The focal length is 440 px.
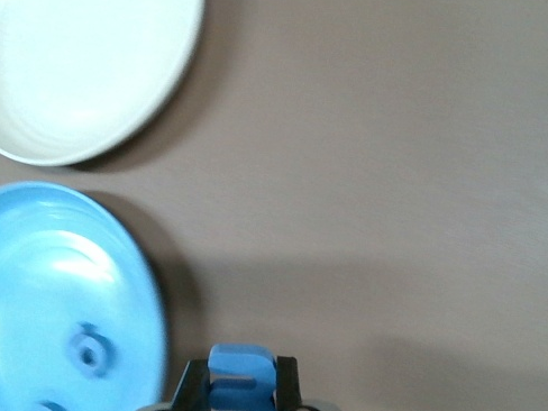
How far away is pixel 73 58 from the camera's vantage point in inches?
11.81

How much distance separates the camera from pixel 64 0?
309 millimetres

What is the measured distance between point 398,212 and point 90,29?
238mm

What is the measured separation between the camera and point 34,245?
0.935ft

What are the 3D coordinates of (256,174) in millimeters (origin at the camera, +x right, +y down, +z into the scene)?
(-10, -17, 248)

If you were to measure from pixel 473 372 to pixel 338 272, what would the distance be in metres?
0.080

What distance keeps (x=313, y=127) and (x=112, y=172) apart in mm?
130

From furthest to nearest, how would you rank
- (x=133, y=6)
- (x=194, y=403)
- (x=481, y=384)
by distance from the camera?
1. (x=133, y=6)
2. (x=481, y=384)
3. (x=194, y=403)

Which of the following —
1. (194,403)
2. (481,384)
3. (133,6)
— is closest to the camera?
(194,403)

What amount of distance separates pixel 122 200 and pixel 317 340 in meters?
0.145

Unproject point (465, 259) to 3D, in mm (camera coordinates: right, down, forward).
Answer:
(94, 27, 213)

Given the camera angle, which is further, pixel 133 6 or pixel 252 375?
pixel 133 6

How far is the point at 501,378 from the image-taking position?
0.203m

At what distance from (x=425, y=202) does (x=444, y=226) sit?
0.049ft

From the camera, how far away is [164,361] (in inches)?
9.86

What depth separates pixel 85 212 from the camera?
10.55 inches

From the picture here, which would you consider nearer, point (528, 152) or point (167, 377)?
point (528, 152)

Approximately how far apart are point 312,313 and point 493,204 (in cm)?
10.6

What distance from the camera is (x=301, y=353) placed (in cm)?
23.0

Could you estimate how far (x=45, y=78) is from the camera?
1.004ft

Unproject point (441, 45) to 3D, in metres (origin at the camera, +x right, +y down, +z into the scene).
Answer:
(0.086, -0.082, 0.226)

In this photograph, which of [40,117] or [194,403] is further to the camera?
[40,117]

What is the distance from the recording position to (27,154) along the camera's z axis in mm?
284
